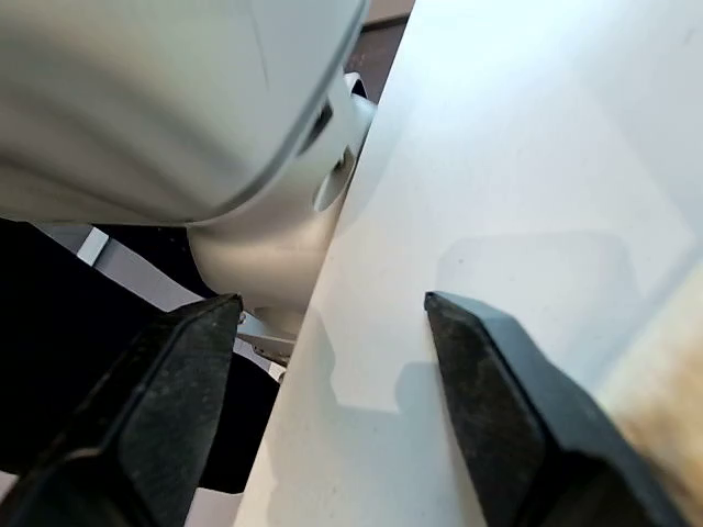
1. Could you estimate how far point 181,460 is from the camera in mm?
67 mm.
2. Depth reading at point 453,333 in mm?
85 mm.
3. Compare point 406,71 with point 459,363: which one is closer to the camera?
Point 459,363.
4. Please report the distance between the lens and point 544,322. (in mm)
84 mm.
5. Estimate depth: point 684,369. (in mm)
67 mm.
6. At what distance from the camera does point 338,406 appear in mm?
99 mm.
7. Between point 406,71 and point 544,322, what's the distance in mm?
128 mm.
